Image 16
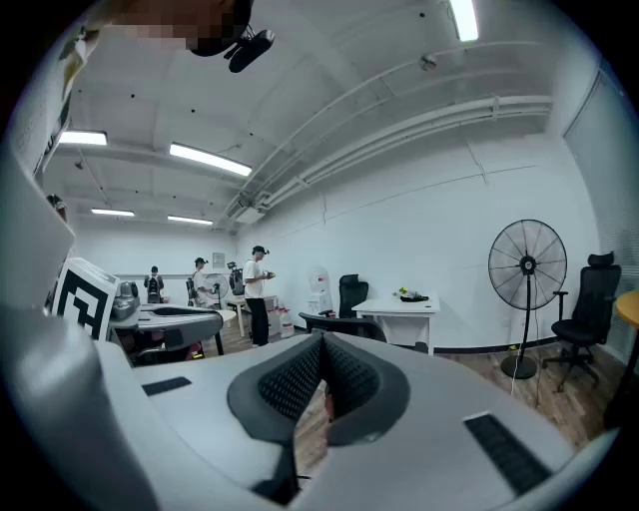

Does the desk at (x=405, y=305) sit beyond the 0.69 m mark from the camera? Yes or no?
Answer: yes
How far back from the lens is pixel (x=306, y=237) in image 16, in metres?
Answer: 3.49 m
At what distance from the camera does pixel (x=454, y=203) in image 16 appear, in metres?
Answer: 1.67 m
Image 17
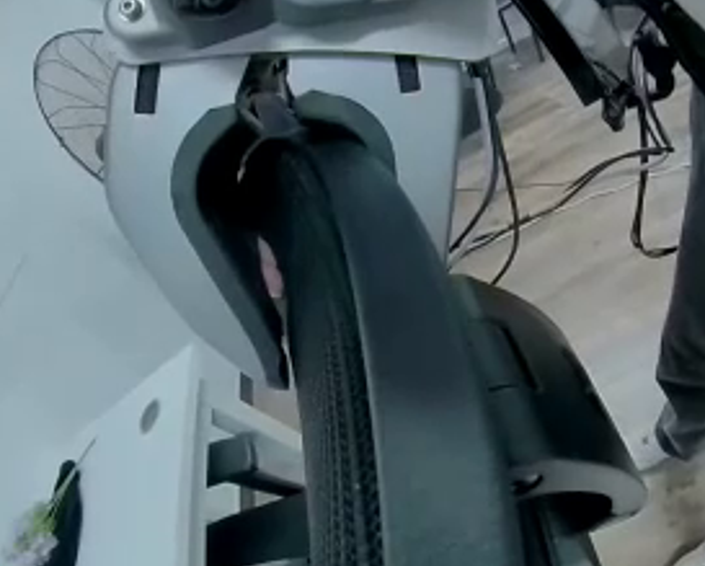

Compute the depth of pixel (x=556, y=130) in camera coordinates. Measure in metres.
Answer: 1.90 m
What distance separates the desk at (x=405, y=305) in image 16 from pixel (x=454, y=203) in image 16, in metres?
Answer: 1.61 m
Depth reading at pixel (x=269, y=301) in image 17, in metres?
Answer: 0.15 m
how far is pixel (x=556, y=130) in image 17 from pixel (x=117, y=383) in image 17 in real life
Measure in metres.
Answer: 2.32 m
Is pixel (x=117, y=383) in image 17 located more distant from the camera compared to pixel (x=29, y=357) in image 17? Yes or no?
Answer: yes
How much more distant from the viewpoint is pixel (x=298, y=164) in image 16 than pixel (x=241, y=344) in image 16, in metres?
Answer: 0.61 m
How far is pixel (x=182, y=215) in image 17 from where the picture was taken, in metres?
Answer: 0.13 m
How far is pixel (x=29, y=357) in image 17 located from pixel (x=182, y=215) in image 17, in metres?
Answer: 1.37 m
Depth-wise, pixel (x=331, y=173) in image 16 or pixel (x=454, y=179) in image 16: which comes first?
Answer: pixel (x=454, y=179) in image 16
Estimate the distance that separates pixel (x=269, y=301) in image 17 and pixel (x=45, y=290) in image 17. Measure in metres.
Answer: 1.53 m
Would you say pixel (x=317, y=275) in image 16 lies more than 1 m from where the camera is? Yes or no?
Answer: yes
